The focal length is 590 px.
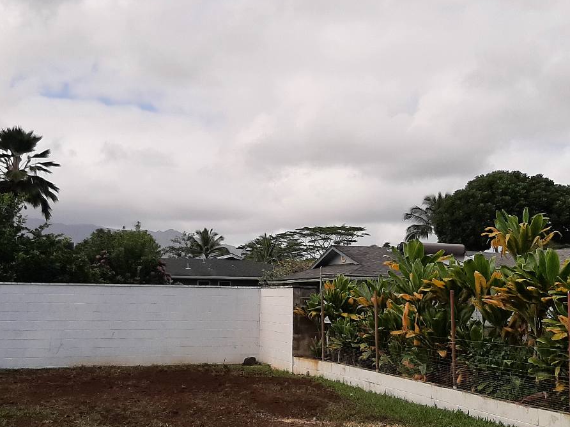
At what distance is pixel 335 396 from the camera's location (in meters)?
9.17

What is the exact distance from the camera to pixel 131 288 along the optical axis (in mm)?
13232

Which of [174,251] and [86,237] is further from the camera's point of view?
[174,251]

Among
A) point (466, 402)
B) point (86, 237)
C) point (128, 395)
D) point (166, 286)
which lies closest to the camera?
point (466, 402)

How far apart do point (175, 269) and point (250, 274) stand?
15.0 ft

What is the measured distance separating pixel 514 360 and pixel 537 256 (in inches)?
55.1

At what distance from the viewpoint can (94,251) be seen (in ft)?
83.1

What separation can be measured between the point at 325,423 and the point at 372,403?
1.41 meters

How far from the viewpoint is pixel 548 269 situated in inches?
267

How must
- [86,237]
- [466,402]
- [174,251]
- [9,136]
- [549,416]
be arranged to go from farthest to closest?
1. [174,251]
2. [86,237]
3. [9,136]
4. [466,402]
5. [549,416]

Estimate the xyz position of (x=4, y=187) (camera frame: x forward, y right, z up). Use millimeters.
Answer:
(21875, -10431, 973)

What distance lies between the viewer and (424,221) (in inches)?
1658

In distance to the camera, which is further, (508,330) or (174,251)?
(174,251)

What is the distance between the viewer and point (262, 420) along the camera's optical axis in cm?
740

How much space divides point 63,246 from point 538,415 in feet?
44.6

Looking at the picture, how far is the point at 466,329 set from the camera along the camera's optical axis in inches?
331

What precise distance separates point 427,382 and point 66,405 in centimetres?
513

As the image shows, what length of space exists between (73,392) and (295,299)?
4.69 m

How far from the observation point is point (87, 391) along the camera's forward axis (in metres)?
9.45

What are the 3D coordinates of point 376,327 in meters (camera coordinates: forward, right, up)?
(9.78, 1.50, -1.89)

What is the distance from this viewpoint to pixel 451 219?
1441 inches

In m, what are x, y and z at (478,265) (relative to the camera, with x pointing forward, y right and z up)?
(8.01, 2.62, -0.70)

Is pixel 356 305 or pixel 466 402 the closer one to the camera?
pixel 466 402
